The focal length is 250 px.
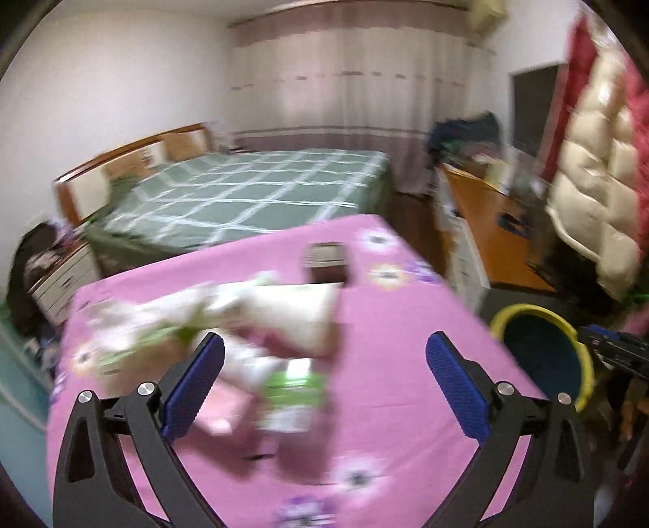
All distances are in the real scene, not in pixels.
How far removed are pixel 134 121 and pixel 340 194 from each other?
220.6cm

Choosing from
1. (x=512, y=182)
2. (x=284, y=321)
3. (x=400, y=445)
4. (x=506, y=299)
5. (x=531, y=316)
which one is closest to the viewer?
(x=400, y=445)

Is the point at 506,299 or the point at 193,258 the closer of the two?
the point at 193,258

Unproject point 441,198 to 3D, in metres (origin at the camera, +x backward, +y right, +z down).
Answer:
(-1.671, 0.901, -0.516)

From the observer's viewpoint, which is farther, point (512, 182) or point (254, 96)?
point (254, 96)

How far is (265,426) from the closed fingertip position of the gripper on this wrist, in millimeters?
98

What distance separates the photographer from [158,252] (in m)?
0.911

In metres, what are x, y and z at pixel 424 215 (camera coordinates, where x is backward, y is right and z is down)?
(-2.391, 1.061, -0.543)

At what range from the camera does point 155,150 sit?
1.839 meters

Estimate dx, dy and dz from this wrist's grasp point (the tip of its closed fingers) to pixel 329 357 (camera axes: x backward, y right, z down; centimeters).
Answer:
(-12.4, 0.8, 6.1)

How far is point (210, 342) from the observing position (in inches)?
3.92

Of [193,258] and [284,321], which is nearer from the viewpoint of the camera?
[284,321]

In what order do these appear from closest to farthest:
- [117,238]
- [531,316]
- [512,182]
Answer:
[531,316], [117,238], [512,182]

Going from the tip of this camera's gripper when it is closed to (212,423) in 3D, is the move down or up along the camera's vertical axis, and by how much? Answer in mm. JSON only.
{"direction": "down", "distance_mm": 83}

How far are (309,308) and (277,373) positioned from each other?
72 mm

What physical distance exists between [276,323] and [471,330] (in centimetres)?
23.7

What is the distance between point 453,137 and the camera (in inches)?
68.94

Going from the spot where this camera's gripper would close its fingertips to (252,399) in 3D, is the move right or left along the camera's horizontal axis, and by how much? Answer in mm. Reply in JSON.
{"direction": "left", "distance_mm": 54}

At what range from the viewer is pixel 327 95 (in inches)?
96.22

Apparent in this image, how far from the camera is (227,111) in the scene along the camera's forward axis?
8.972 feet

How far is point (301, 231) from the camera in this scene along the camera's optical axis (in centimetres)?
44.3

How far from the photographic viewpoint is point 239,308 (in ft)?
0.881

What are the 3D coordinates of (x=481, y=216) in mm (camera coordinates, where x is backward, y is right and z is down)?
(-960, 734, -234)

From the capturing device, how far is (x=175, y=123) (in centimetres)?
203.9

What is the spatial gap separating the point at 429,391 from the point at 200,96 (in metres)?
3.358

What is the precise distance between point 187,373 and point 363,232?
0.400 m

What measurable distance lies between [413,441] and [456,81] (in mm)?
3201
